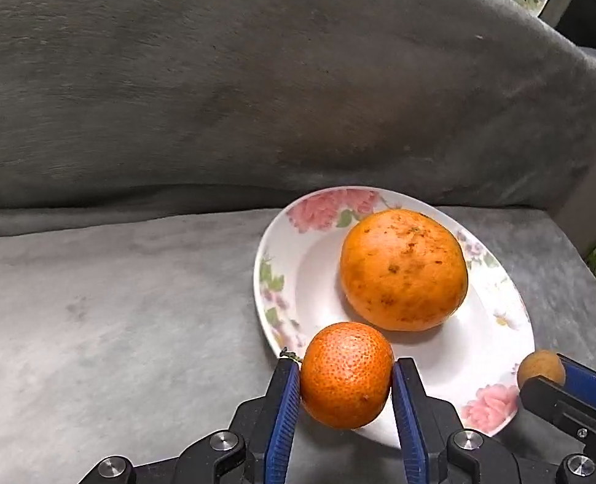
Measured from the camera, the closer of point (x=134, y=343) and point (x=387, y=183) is point (x=134, y=343).
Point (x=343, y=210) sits 9.8 inches from the camera.
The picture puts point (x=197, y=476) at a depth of 2.5 inches.
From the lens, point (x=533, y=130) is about 11.2 inches away.
